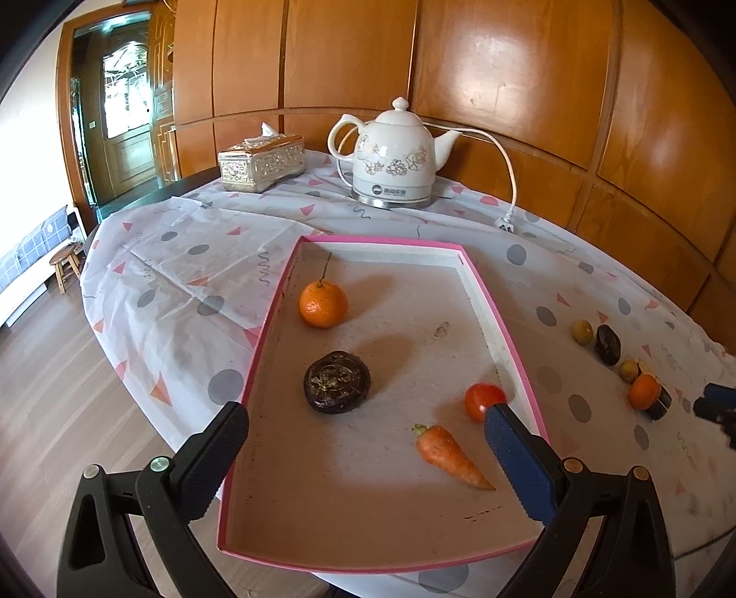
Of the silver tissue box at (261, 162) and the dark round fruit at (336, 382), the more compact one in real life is the dark round fruit.
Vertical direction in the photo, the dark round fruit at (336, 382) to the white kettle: up.
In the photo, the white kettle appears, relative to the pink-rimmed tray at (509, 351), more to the left.
